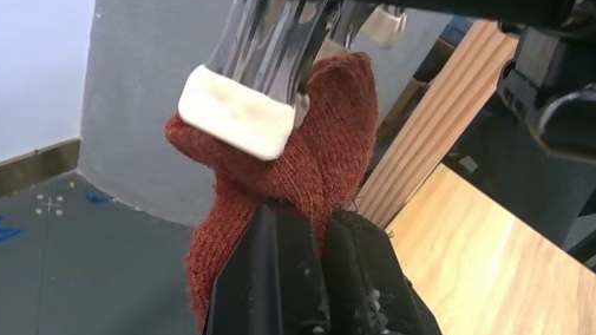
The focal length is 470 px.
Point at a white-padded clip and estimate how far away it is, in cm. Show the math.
Pixel: (240, 116)
Edges: (183, 90), (288, 138)
Apparent size = √((288 − 183)² + (138 − 90)²) = 115 px
Real size ≈ 2.0 cm
Distance from the camera = focal length × real size ÷ apparent size = 470 × 2.0 ÷ 115 = 8.2 cm
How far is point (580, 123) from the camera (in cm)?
7.0
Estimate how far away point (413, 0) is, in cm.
6.6
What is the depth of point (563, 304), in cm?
40.0
